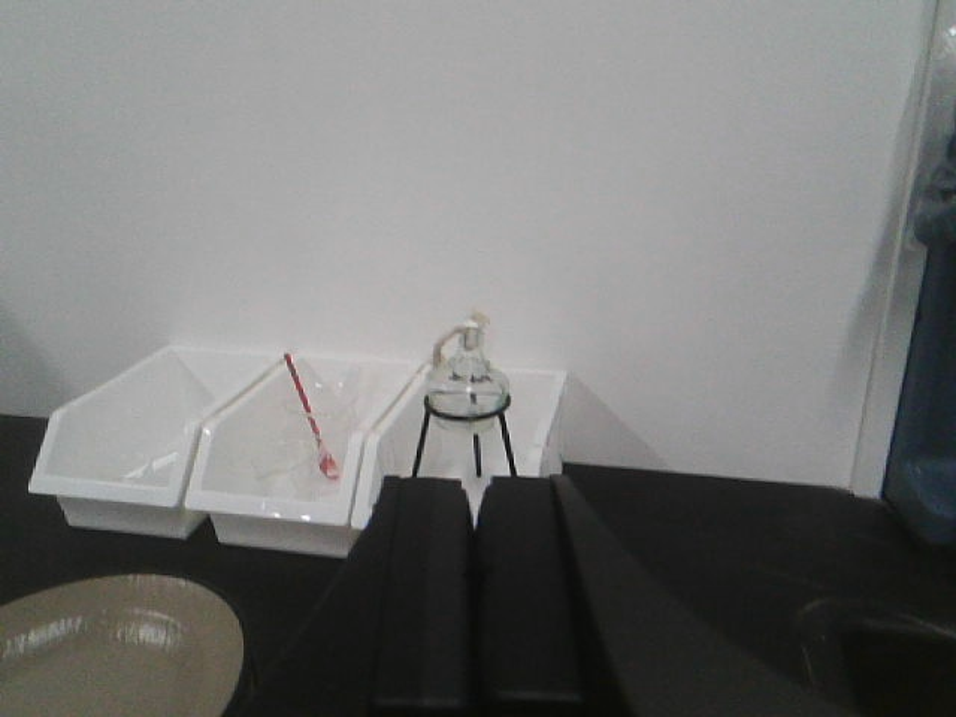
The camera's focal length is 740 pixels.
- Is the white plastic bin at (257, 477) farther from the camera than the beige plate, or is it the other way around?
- The farther one is the white plastic bin.
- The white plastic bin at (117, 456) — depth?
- Its depth is about 79 cm.
